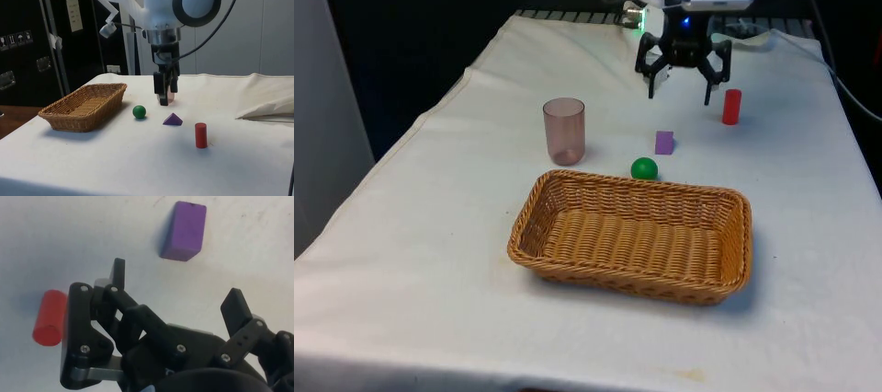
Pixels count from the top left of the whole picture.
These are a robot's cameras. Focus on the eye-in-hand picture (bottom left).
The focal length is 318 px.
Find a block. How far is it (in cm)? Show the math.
Location: (184, 230)
Edge pixels: (168, 228), (203, 236)
Apparent size = sqrt((203 - 168)**2 + (236 - 228)**2) = 36 px
Real size ~ 3.5 cm
Distance = focal length * real size / apparent size = 318 * 3.5 / 36 = 30.9 cm
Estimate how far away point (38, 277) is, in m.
0.339
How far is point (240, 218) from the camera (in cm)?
30.2
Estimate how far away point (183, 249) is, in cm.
29.0
